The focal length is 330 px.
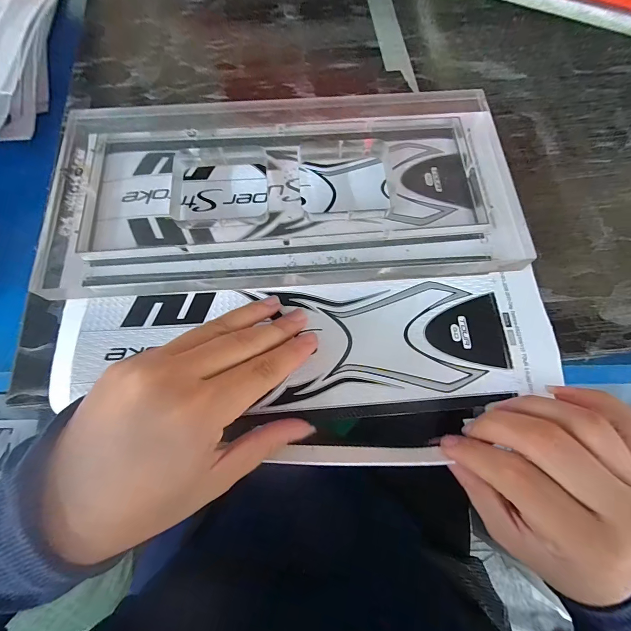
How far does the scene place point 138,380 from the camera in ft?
0.466

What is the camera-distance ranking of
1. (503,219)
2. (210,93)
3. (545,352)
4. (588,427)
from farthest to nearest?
(210,93) > (503,219) > (545,352) > (588,427)

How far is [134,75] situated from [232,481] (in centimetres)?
34.9

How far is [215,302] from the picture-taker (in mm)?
223

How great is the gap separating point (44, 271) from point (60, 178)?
7.1 cm

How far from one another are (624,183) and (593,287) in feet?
0.333

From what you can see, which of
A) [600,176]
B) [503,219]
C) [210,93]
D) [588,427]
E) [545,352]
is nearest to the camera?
[588,427]

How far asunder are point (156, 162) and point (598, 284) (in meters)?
0.328

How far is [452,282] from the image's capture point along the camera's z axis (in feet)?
0.746

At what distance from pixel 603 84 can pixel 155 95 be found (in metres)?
0.393

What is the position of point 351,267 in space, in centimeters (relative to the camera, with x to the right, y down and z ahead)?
(2.3, -3.1, 21.4)

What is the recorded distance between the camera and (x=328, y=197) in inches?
9.92

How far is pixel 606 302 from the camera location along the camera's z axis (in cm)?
22.5

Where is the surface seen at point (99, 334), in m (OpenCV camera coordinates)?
(-0.138, 0.012, 0.212)

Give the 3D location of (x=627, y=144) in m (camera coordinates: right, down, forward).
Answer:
(0.255, -0.139, 0.270)

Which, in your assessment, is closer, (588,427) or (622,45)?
(588,427)

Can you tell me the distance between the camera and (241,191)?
0.252 metres

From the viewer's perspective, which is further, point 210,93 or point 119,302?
point 210,93

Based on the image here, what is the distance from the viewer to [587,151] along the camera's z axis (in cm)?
26.8

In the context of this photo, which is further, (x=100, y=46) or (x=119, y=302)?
(x=100, y=46)

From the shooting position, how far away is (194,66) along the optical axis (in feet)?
0.992

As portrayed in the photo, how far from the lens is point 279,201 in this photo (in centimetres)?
24.0

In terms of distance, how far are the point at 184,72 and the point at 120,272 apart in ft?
0.692
